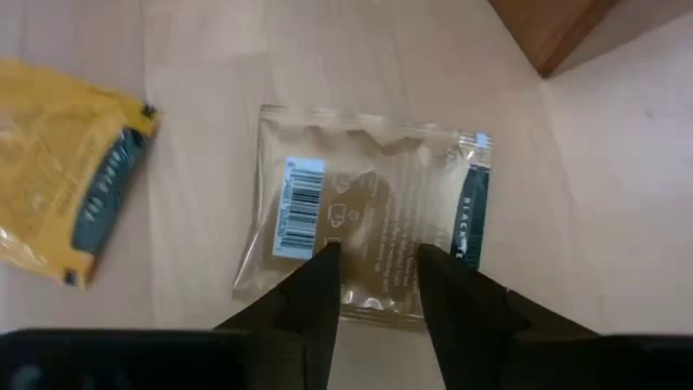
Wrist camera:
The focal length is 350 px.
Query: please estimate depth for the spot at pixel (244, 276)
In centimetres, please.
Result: ~9.9cm
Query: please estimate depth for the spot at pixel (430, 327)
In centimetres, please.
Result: ~9.5cm
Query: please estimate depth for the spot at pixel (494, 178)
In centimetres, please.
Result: ~10.4cm
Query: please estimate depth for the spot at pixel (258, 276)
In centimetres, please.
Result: ~9.9cm
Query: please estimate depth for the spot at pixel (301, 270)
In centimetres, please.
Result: ~8.2cm
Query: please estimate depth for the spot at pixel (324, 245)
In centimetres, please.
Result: ~9.9cm
